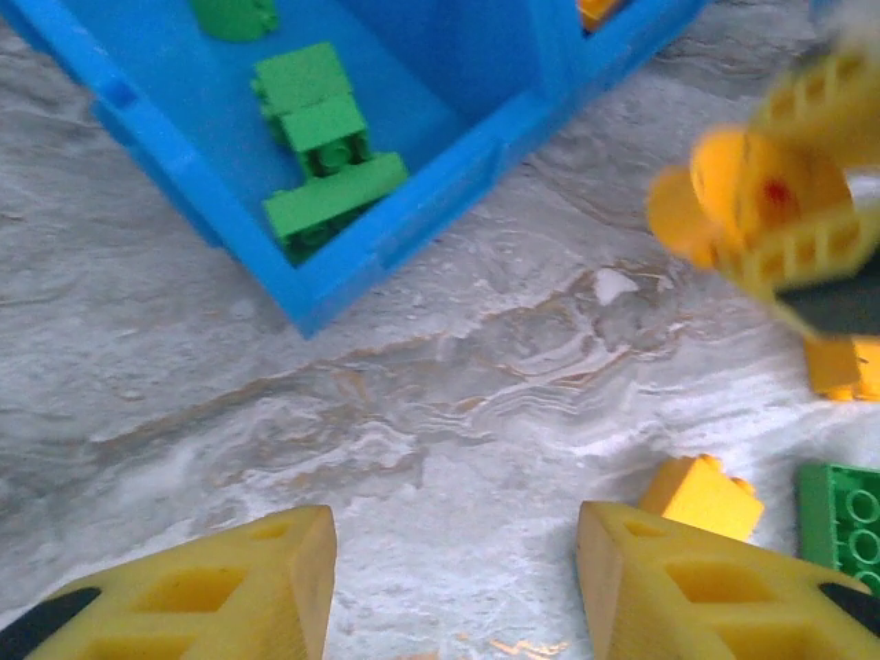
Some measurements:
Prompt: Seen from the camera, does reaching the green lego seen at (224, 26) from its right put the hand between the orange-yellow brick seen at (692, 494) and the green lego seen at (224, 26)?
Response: yes

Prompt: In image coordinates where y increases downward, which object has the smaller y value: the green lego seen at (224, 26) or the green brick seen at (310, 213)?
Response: the green lego

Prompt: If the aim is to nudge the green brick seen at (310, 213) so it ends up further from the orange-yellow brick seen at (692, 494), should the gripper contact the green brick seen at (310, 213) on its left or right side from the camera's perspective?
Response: right

